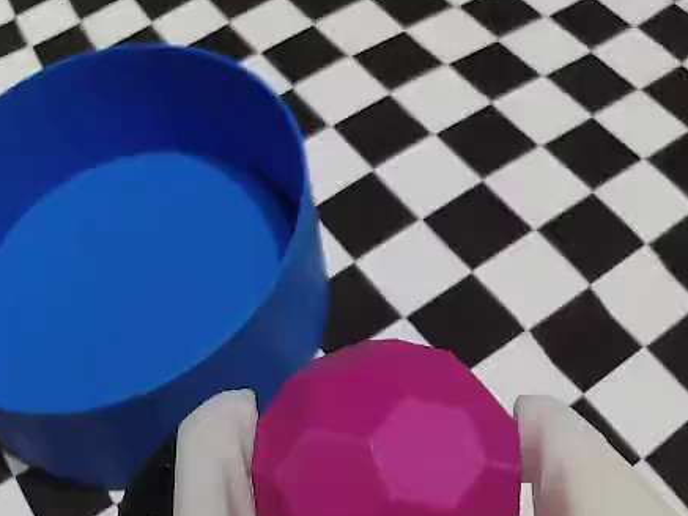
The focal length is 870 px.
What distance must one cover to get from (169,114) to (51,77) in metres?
0.036

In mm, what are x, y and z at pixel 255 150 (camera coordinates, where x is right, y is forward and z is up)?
(-23, 217, 27)

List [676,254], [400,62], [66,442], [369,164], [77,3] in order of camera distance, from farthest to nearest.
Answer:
[77,3], [400,62], [369,164], [676,254], [66,442]

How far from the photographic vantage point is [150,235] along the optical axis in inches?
8.65

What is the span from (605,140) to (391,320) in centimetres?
8.0

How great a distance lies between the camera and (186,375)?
5.95 inches

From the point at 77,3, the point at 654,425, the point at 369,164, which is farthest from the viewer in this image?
the point at 77,3

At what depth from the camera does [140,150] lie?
235 millimetres

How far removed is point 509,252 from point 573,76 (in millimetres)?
67

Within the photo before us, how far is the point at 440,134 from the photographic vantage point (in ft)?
0.754

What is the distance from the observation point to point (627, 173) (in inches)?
8.58

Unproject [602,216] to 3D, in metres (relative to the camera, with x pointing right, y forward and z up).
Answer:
(0.065, 0.211, 0.011)

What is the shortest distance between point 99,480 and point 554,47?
0.176 meters

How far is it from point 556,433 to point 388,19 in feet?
0.597

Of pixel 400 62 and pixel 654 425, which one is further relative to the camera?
pixel 400 62

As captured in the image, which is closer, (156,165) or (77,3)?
(156,165)

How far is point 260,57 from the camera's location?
0.831 feet

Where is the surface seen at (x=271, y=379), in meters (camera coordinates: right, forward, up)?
(-0.015, 0.176, -0.025)

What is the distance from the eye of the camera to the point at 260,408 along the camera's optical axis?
0.178 meters

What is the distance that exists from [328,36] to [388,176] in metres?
0.059

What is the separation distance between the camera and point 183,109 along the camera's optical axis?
8.65 inches

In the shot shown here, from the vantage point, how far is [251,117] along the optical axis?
8.13 inches

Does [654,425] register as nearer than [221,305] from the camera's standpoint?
Yes
